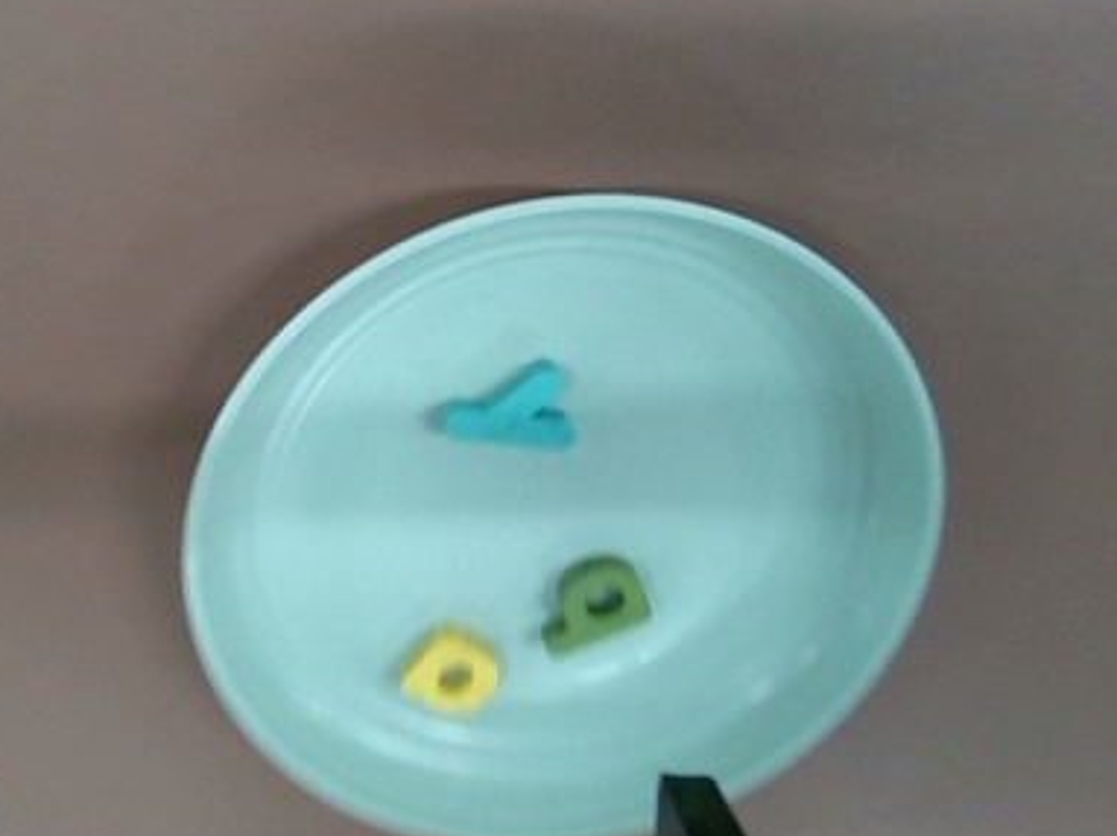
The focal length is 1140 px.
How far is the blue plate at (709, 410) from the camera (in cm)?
29.1
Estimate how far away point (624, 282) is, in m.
0.281
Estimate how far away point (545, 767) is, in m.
0.344
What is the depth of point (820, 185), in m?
0.285
